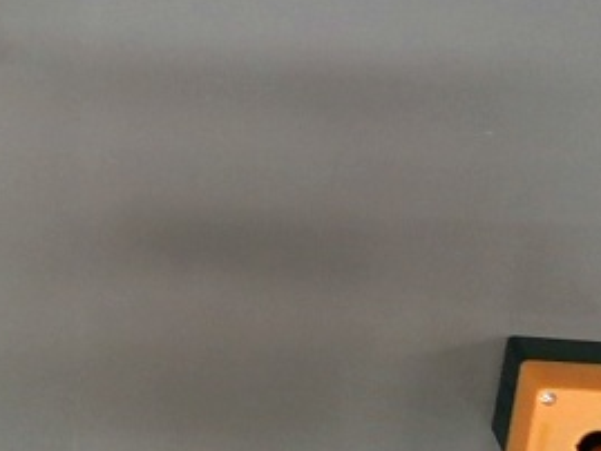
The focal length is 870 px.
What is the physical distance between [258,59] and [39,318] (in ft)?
0.698

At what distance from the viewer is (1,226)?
20.22 inches

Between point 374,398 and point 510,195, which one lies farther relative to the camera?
point 374,398

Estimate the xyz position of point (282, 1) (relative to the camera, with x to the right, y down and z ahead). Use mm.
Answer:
(-10, -125, 476)

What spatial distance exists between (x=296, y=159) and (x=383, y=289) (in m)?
0.099

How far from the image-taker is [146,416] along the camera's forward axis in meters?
0.563

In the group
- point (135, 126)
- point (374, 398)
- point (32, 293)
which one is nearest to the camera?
point (135, 126)

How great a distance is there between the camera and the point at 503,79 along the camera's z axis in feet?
1.634

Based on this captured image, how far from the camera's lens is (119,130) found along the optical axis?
0.497 meters

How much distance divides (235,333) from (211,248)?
2.32 inches

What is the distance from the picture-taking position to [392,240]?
52.9 centimetres

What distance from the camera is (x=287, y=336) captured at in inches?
21.58

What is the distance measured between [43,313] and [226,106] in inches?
6.93

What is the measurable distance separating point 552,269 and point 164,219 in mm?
237

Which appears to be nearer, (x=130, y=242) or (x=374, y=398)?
(x=130, y=242)

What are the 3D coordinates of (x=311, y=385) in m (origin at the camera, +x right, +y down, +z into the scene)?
(0.006, 0.101, 0.561)

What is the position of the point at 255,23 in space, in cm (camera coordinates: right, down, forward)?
(-2.6, -11.4, 48.0)

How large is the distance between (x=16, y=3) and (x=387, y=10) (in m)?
0.208

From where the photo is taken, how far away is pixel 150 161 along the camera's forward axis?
50.4 centimetres

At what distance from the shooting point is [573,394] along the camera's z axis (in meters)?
0.503

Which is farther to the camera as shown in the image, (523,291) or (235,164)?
(523,291)

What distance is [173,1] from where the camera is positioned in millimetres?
473

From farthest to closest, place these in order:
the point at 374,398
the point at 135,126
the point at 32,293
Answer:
the point at 374,398 > the point at 32,293 > the point at 135,126
